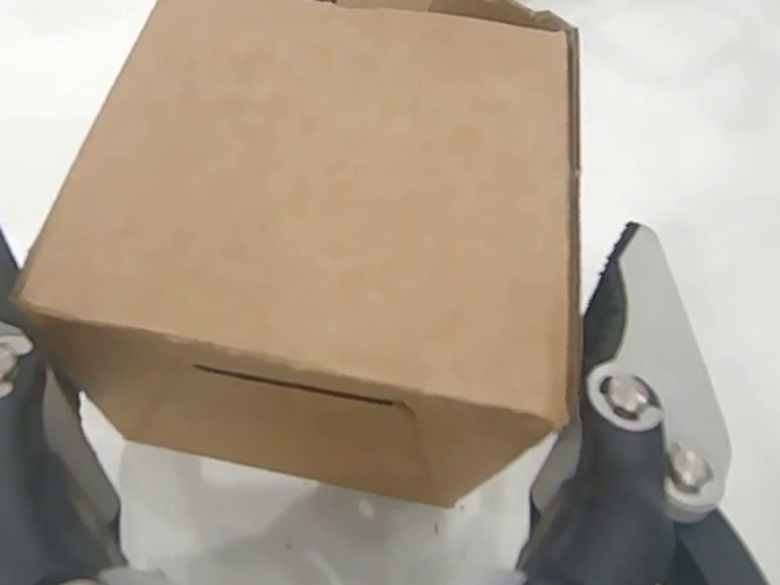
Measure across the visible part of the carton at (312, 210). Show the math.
Actual span ≈ 8.2 cm
Opposite edges: (76, 159), (578, 269)
Span in the image = sqrt((578 - 76)^2 + (269 - 159)^2) = 514 px
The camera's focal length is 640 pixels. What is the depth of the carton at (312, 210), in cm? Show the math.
Depth = focal length * actual span / span in the image = 640 * 8.2 / 514 = 10.2 cm
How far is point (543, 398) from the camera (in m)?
0.086
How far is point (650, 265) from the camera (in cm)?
10.7
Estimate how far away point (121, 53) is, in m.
0.230
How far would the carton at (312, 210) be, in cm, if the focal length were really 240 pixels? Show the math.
Depth = focal length * actual span / span in the image = 240 * 8.2 / 514 = 3.8 cm
